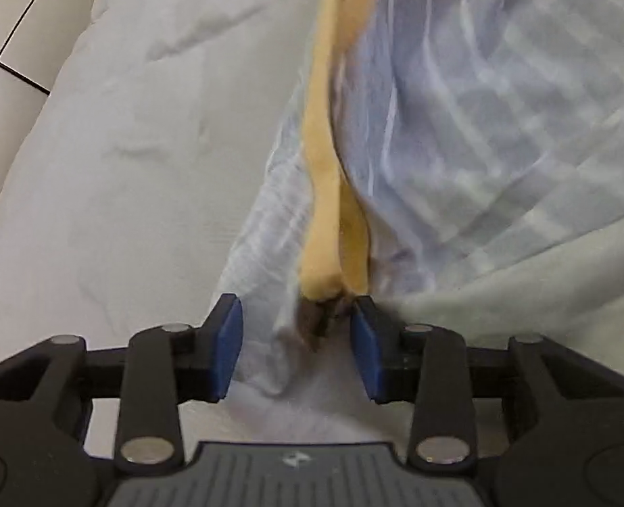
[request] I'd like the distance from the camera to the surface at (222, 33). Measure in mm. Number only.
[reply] 487
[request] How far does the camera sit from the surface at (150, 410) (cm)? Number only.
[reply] 7.4
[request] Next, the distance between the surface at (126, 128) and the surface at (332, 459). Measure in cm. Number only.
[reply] 60.0
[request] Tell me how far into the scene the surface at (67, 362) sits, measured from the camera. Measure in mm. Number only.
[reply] 86
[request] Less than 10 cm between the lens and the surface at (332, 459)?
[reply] Yes.
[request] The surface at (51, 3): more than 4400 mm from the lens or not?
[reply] No.
